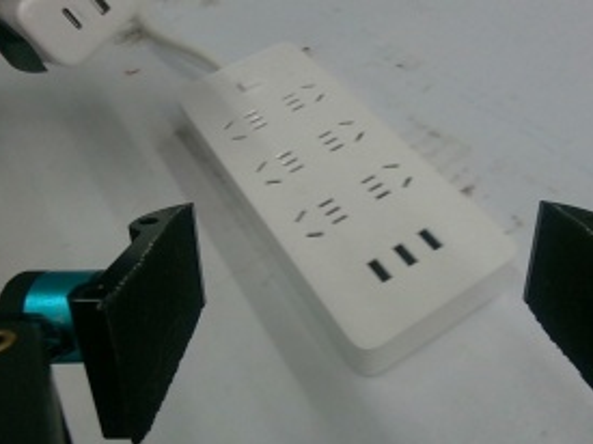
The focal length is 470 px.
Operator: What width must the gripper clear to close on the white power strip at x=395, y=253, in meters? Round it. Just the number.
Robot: 0.09
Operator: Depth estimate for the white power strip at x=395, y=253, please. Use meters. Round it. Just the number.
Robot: 0.21
